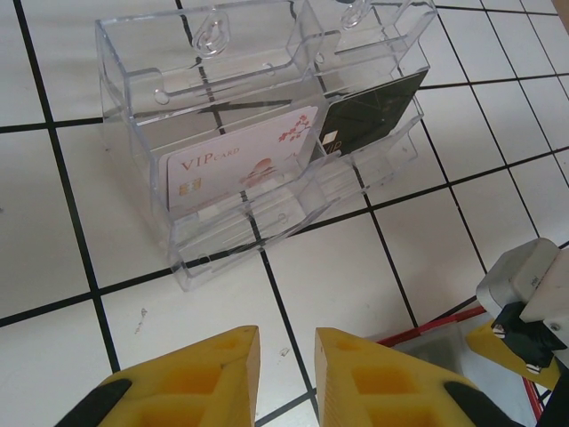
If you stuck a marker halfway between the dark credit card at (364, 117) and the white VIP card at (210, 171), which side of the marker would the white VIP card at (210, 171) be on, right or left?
left

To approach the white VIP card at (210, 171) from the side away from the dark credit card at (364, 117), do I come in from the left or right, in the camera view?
left

